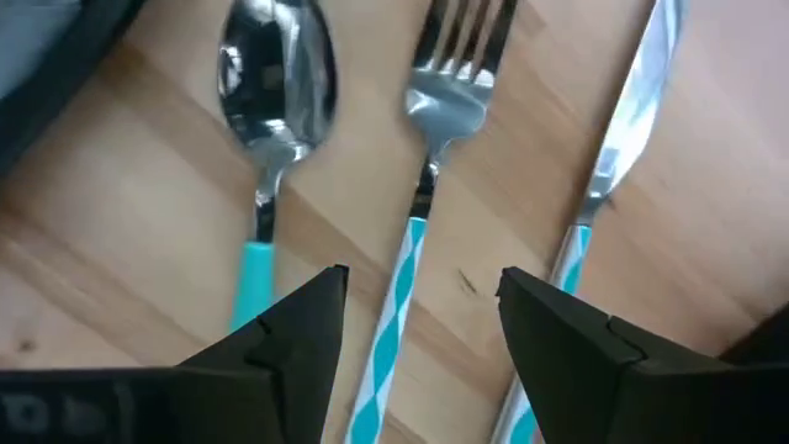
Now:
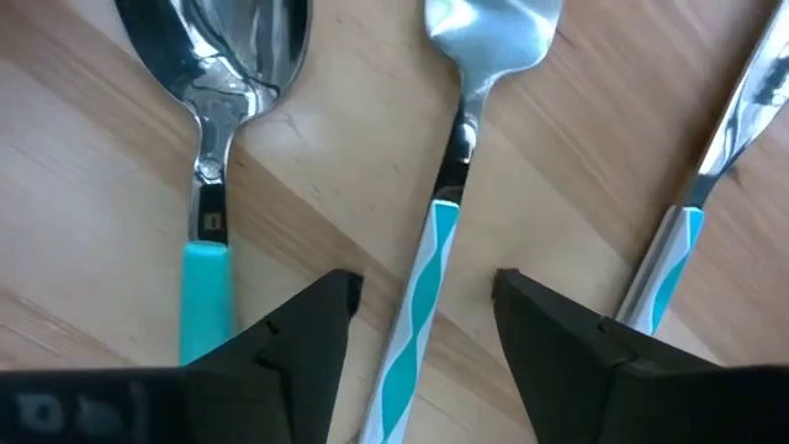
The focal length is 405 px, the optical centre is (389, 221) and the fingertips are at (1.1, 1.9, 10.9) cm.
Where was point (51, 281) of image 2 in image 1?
[154, 268]
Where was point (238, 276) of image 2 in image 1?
[277, 268]
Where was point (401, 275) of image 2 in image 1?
[388, 270]
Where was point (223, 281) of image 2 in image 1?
[267, 269]
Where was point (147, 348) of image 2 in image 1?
[207, 317]
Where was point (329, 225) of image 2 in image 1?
[340, 234]
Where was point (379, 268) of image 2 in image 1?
[372, 264]
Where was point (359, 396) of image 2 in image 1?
[357, 364]
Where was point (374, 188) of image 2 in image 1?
[370, 209]
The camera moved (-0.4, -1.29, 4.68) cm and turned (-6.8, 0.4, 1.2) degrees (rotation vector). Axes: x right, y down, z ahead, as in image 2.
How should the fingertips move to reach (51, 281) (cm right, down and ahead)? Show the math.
Match in image 1: (154, 268)
Lens distortion: small
With the camera's turn undone = (154, 268) rotated by (6.8, -0.4, -1.2) degrees = (152, 225)
Disparity in x = 152 - 51 = 101 px
Pixels from centre = 152 - 389 = -237 px
Depth = (focal length * move right - pixels from centre * move ahead) / disparity = (405 * (-0.4) - (-237) * 4.68) / 101 = (-162 - (-1109.16)) / 101 = 947.16 / 101 = 9.4 cm
Right of the camera: about -8.0 cm
Down from the camera: about 1.4 cm
From the fingertips = (right, down, depth) - fingertips = (-8.0, 1.4, 9.4) - (1.1, 1.9, 10.9) = (-9.1, -0.5, -1.5) cm
Would the fingertips close on that exact spot? no
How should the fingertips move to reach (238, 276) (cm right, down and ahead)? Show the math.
Match in image 1: (277, 268)
Lens distortion: small
With the camera's turn undone = (277, 268) rotated by (6.8, -0.4, -1.2) degrees = (275, 222)
Disparity in y = 222 - 276 = -54 px
Pixels from centre = 222 - 221 = 1 px
Depth = (focal length * move down - pixels from centre * move ahead) / disparity = (405 * (-1.29) - 1 * 4.68) / (-54) = (-522.45 - 4.68) / (-54) = -527.13 / (-54) = 9.8 cm
Right of the camera = (x - centre x) * depth / focal length = (238 - 389) * 9.8 / 405 = -3.7 cm
Down from the camera = (y - centre y) * depth / focal length = (276 - 221) * 9.8 / 405 = 1.3 cm
From the fingertips = (right, down, depth) - fingertips = (-3.7, 1.3, 9.8) - (1.1, 1.9, 10.9) = (-4.8, -0.6, -1.1) cm
Would the fingertips close on that exact spot? maybe
